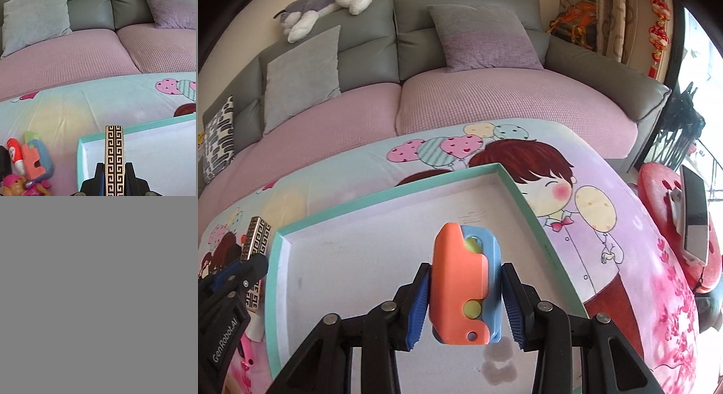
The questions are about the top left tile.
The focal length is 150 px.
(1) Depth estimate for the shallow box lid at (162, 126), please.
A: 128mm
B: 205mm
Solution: B
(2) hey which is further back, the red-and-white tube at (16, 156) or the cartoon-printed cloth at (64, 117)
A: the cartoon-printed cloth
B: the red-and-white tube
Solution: A
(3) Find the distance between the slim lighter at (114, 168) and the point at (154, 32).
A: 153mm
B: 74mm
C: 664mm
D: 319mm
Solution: C
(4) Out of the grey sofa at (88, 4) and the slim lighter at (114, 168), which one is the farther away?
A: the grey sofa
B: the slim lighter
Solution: A
